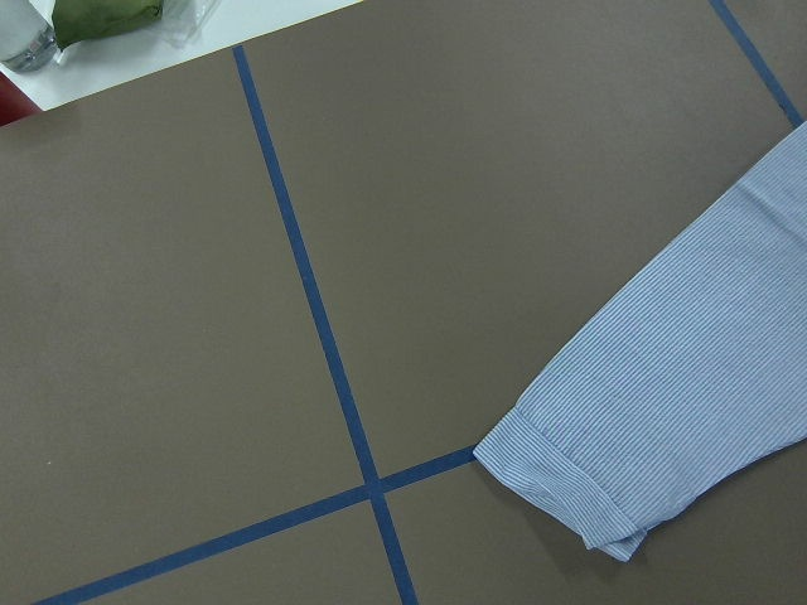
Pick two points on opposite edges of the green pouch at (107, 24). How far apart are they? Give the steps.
Real size ~ 9.9 cm
Endpoints: (53, 24), (148, 24)
Size in the image = 148 - 53 = 95 px
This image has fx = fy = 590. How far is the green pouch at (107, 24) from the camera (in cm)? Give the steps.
Depth = focal length * real size / size in the image = 590 * 9.9 / 95 = 61.5 cm
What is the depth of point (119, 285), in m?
0.457
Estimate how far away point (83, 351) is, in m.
0.442
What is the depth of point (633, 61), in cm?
48.2
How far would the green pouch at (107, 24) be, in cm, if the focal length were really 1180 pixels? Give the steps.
Depth = focal length * real size / size in the image = 1180 * 9.9 / 95 = 123.0 cm
